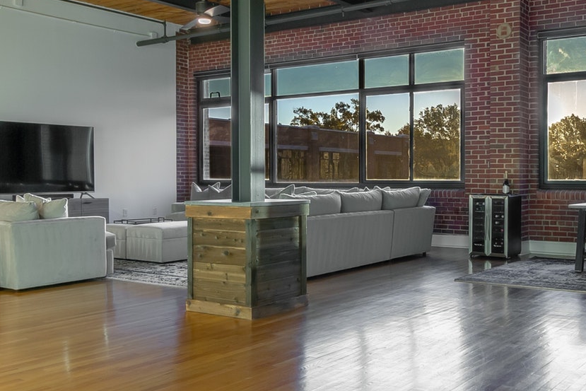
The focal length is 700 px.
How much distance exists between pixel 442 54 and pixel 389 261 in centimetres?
347

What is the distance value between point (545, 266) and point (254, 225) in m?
3.89

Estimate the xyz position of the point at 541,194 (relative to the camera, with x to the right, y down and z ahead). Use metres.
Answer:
(3.27, -0.02, 8.94)

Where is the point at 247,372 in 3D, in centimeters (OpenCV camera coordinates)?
(-24, 97, 392)

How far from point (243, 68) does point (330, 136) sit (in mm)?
5921

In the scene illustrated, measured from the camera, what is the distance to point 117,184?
12.2 meters

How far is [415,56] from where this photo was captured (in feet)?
34.1

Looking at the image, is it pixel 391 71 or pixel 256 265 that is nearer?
pixel 256 265

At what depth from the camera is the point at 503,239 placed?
27.9ft

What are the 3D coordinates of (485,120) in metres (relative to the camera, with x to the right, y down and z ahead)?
(2.62, -1.02, 9.27)

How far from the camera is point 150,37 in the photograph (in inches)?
500

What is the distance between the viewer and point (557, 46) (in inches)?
350

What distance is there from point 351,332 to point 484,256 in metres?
4.37

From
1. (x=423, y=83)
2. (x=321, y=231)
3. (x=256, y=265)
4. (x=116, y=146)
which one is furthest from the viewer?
(x=116, y=146)

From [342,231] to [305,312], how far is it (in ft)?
6.73

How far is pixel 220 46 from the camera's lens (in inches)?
505

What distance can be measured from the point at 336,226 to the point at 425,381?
12.5 ft

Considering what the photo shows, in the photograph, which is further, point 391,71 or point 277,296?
point 391,71

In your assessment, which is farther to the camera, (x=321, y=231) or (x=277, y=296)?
(x=321, y=231)

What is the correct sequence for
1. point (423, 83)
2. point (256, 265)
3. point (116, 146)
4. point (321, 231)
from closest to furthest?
point (256, 265) < point (321, 231) < point (423, 83) < point (116, 146)

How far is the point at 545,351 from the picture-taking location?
13.6 feet

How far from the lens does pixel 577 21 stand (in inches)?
338

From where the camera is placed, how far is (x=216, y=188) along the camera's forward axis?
1193 cm
